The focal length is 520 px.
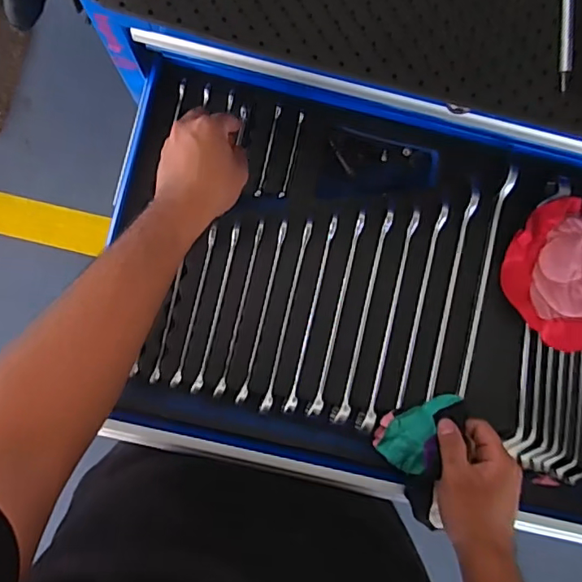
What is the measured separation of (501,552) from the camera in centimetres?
49.4

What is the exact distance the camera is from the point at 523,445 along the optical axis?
1.964 feet

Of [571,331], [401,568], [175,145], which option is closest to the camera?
[175,145]

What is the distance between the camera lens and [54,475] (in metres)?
0.342

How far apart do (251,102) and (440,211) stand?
242 millimetres

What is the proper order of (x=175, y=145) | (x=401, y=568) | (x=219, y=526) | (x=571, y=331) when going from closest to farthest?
(x=219, y=526) → (x=175, y=145) → (x=401, y=568) → (x=571, y=331)

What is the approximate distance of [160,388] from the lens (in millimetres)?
557

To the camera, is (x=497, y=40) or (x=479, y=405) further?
(x=479, y=405)

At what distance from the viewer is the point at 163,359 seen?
0.557m

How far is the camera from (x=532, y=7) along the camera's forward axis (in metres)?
0.429

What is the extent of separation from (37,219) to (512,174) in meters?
1.214

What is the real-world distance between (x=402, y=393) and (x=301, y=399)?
0.110 meters

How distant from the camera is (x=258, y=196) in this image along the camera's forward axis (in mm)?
566

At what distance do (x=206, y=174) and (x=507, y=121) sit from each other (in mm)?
261

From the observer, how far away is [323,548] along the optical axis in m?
0.437

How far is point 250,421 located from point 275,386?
0.044 m

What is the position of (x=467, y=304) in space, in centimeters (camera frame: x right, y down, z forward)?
(19.4, 1.2, 58.9)

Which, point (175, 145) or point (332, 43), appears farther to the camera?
point (175, 145)

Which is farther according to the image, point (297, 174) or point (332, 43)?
point (297, 174)

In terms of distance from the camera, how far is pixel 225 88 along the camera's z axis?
55.3cm

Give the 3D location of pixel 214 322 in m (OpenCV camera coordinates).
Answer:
(-0.083, 0.032, 0.561)

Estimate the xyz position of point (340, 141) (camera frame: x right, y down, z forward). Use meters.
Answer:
(0.057, -0.174, 0.589)

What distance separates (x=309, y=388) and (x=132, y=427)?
0.187m
